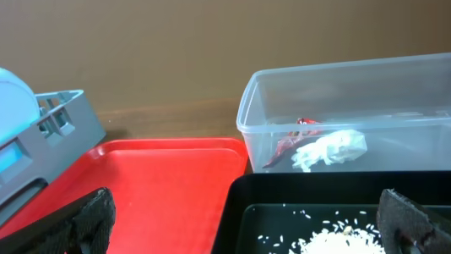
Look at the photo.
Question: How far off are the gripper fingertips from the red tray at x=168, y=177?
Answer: 342 mm.

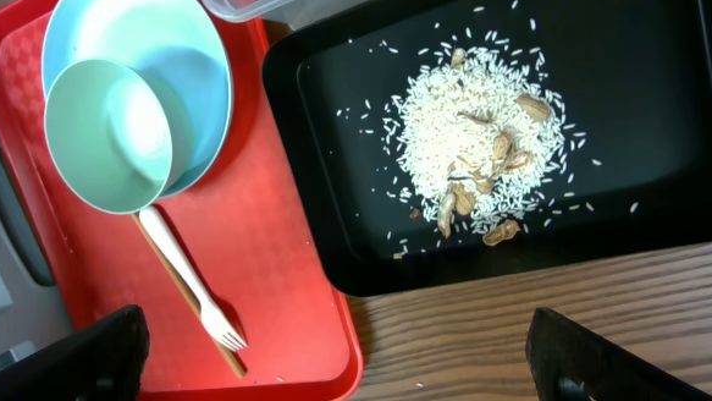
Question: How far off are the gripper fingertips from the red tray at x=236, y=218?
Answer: 261 mm.

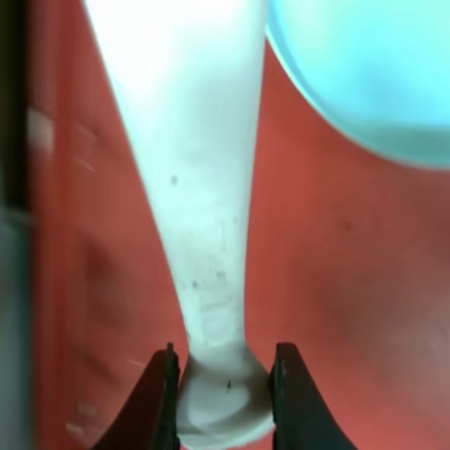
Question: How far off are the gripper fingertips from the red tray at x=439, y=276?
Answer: 165 mm.

